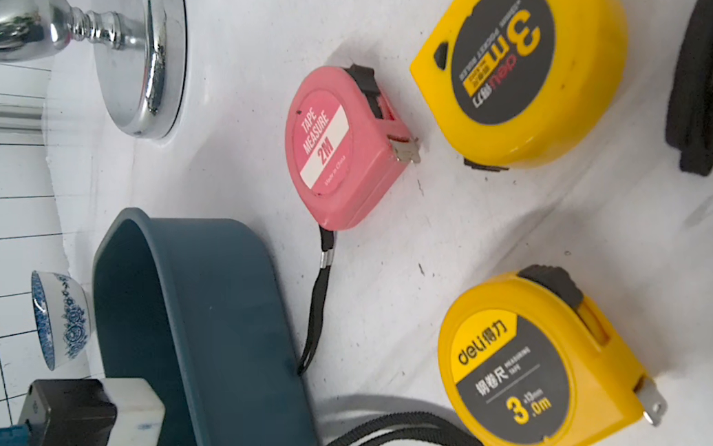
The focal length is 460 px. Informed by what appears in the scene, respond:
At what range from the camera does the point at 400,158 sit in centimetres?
17.7

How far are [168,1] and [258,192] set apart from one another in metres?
0.151

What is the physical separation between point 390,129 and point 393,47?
3.7 centimetres

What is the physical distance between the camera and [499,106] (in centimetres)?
12.7

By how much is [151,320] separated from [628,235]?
1.126 feet

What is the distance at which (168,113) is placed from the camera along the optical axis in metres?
0.381

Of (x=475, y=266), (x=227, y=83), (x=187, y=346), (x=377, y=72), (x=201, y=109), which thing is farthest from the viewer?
(x=201, y=109)

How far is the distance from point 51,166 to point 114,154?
0.355 meters

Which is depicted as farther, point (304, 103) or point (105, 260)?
point (105, 260)

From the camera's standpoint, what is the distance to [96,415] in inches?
8.82

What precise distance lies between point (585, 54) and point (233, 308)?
205 mm

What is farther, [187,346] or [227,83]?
[227,83]

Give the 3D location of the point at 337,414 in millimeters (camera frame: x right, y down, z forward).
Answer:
(-9, 97, 249)

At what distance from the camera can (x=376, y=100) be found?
0.194m

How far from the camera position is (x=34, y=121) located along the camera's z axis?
2.773 ft

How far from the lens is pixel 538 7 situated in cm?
11.8

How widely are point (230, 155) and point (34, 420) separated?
6.58 inches

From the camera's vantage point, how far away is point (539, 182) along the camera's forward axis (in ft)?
0.482

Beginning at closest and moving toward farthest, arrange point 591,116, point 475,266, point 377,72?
point 591,116 → point 475,266 → point 377,72

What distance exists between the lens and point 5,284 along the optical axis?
2.529 feet

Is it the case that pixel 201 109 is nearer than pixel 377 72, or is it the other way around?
pixel 377 72

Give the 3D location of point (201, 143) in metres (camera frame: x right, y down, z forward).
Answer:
(-0.106, -0.052, 0.354)

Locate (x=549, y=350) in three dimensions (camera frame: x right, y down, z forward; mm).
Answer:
(54, 33, 120)
